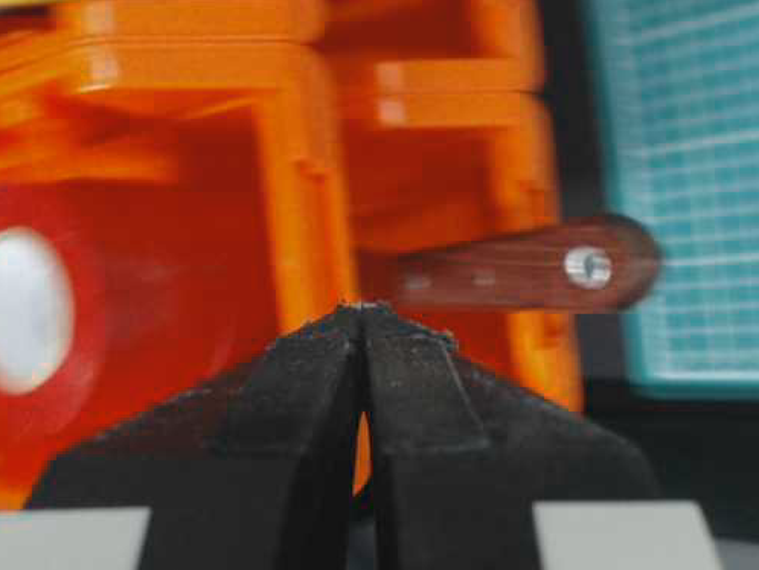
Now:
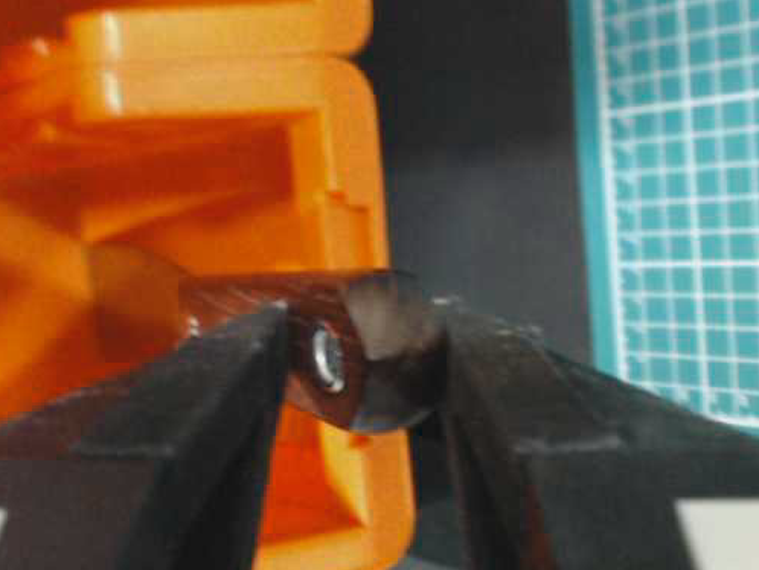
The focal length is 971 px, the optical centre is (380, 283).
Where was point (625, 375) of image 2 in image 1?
[646, 351]
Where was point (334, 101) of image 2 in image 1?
[523, 122]
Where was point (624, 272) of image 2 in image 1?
hidden
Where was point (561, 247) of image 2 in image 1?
hidden
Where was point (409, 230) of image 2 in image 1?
hidden
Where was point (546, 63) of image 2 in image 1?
[572, 122]
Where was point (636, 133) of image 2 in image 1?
[648, 167]
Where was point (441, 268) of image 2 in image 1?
hidden
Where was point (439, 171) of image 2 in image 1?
hidden
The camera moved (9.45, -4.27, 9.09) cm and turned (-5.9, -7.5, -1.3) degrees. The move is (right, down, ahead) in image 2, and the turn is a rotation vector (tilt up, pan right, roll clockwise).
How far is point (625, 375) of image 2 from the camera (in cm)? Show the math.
In image 1: (646, 351)
Lens distortion: small
Corrected for the turn = (646, 351) rotated by (5.9, 7.5, 1.3) degrees = (787, 259)
Parallax in x = 787 − 625 = 162 px
Pixels from centre = 787 − 380 = 407 px
Depth = (focal length × move right − pixels from centre × move ahead) / parallax = (971 × 9.45 − 407 × 9.09) / 162 = (9175.95 − 3699.63) / 162 = 5476.32 / 162 = 33.8 cm
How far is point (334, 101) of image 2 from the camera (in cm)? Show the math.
In image 1: (523, 122)
Lens distortion: small
Corrected for the turn = (523, 122) rotated by (5.9, 7.5, 1.3) degrees = (666, 16)
Parallax in x = 666 − 334 = 332 px
Pixels from centre = 666 − 380 = 286 px
Depth = (focal length × move right − pixels from centre × move ahead) / parallax = (971 × 9.45 − 286 × 9.09) / 332 = (9175.95 − 2599.74) / 332 = 6576.21 / 332 = 19.8 cm
